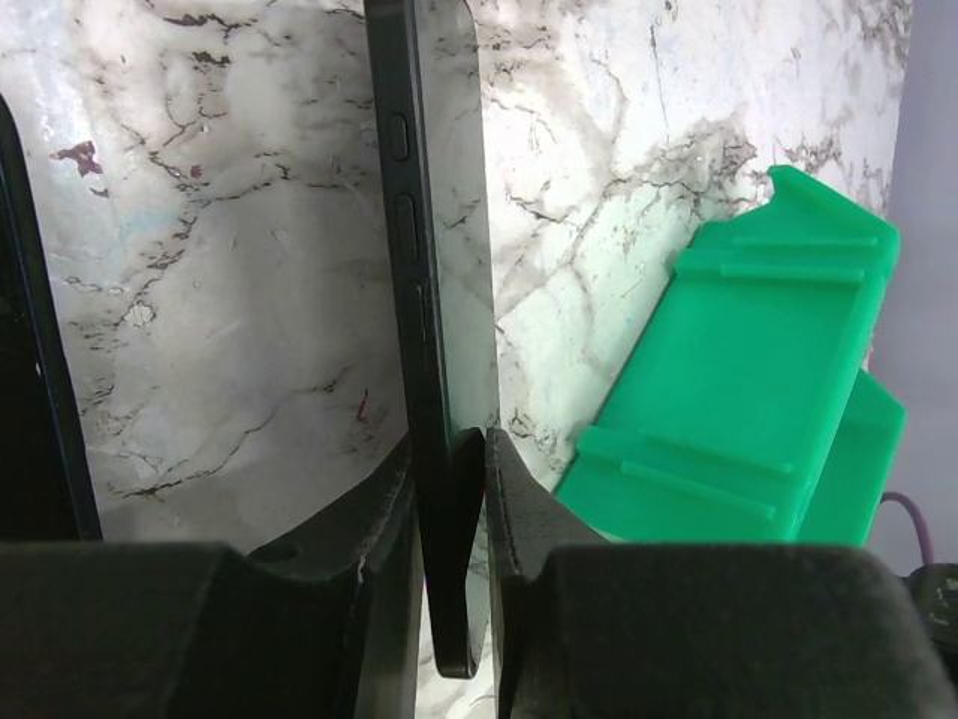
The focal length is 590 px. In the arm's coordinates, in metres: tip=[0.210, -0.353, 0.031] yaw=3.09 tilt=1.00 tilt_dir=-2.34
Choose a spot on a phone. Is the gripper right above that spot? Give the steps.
Phone: at (424, 48)
Spot straight below the gripper: (409, 426)
Gap right in the picture ≈ -0.031 m (measured parallel to the ground, though from here the point appears right of the landing spot)
Gap up in the picture ≈ 0.079 m
Picture right, in the arm's axes = (cos(yaw), sin(yaw)) = (cos(3.09), sin(3.09)) = (-0.999, 0.052)
Picture up, in the arm's axes = (-sin(yaw), cos(yaw)) = (-0.052, -0.999)
Move = gap right × picture right + gap up × picture up = -0.031 × (-0.999, 0.052) + 0.079 × (-0.052, -0.999) = (0.027, -0.081) m
Target = tip + move = (0.210, -0.353) + (0.027, -0.081) = (0.237, -0.434) m
Length of the move = √(0.027² + (-0.081)²) = 0.085 m
Lined up (within 0.02 m)? 0.085 ≥ 0.02, so no
